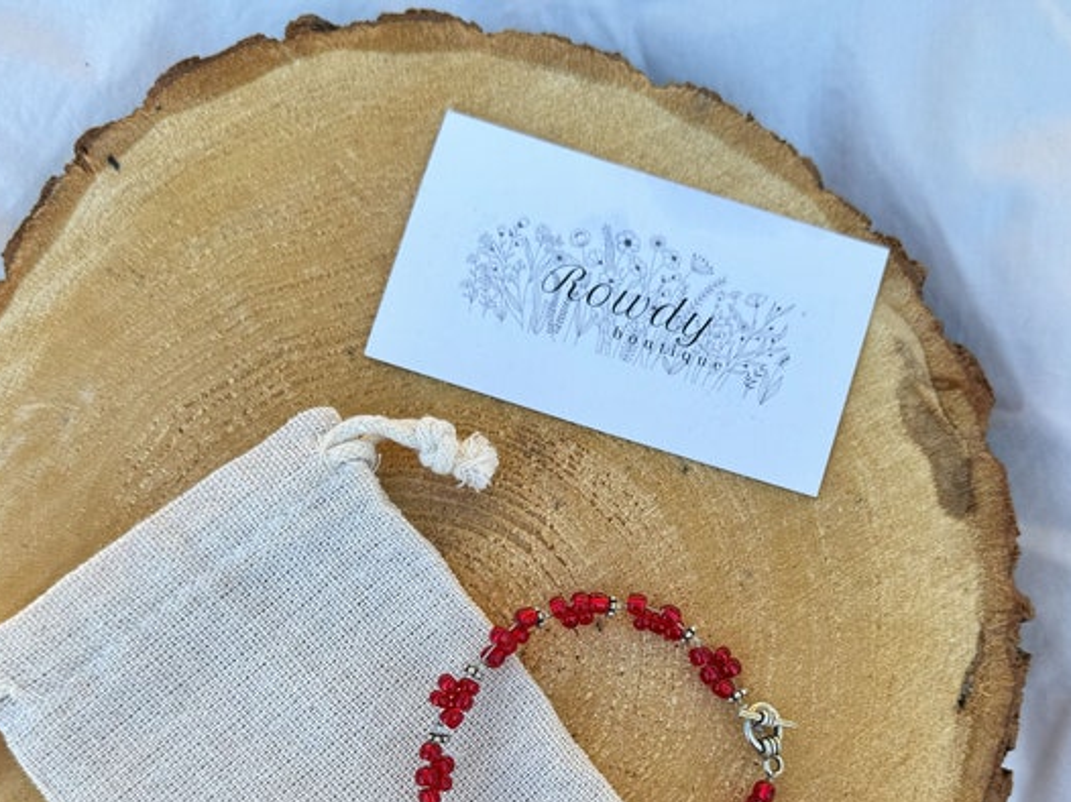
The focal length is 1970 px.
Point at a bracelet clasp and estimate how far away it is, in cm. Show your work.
Pixel: (764, 733)
Opposite edges: (756, 703), (776, 776)
Span in the image = sqrt((776 - 756)^2 + (776 - 703)^2) = 76 px
Real span: about 1.4 cm
Depth = focal length * real span / span in the image = 1970 * 1.4 / 76 = 36.3 cm
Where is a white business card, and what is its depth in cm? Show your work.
Pixel: (628, 304)
Opposite edges: (404, 235), (852, 373)
Span in the image = sqrt((852 - 404)^2 + (373 - 235)^2) = 469 px
Real span: about 9.0 cm
Depth = focal length * real span / span in the image = 1970 * 9.0 / 469 = 37.8 cm
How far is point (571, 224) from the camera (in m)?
0.379
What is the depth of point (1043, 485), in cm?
41.1
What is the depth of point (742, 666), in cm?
36.7
